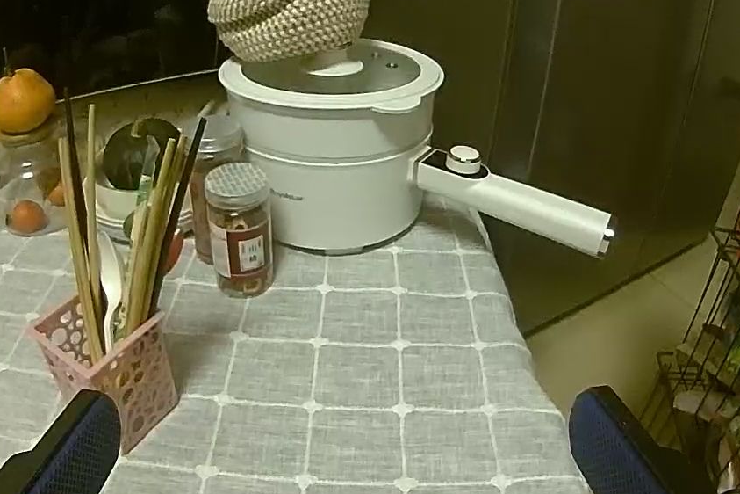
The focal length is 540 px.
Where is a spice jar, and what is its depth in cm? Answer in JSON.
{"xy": [243, 228], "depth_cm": 46.9}
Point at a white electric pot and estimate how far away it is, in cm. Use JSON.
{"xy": [344, 166], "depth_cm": 49.8}
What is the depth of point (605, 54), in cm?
59.5
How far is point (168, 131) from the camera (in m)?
0.57
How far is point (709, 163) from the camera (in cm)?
94.2
